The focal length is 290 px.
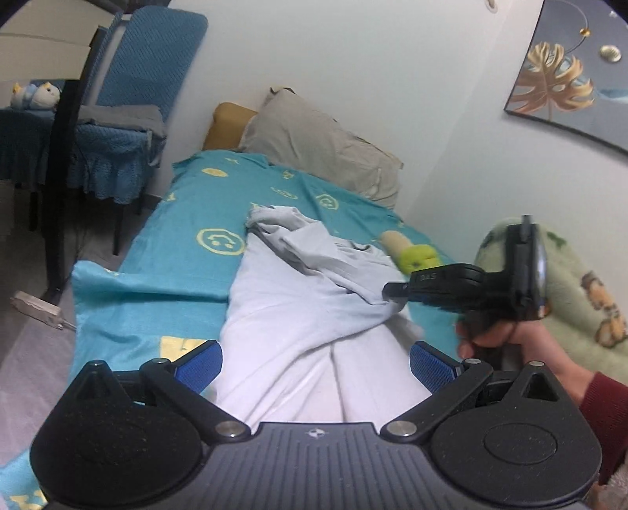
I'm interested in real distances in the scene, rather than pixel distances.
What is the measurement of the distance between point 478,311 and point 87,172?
3.626 feet

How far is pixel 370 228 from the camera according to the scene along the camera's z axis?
0.969 m

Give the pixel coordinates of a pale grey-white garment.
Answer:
(298, 298)

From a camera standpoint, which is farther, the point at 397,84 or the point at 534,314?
the point at 397,84

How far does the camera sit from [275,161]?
108.0 centimetres

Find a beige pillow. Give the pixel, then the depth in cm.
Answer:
(326,145), 112.2 cm

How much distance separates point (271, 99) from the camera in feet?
3.602

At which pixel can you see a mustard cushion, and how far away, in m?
(228, 126), 1.052 m

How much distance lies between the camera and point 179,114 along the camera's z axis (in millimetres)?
1086

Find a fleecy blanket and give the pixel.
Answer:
(581, 306)

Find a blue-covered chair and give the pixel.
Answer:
(130,98)

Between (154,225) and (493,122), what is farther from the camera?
(493,122)

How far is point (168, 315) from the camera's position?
25.9 centimetres

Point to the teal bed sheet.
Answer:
(165,251)

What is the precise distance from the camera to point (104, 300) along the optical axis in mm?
250

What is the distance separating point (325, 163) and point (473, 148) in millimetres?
817

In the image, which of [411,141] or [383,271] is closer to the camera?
[383,271]

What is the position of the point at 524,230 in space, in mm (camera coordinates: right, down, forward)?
(221, -46, 253)

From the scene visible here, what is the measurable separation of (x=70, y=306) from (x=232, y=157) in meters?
0.748

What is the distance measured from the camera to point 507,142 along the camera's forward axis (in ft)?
3.511

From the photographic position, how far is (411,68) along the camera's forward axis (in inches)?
46.34

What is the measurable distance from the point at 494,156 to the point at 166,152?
5.132 feet

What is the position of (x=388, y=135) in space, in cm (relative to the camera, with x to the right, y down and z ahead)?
(36.6, -70.8, 135.8)
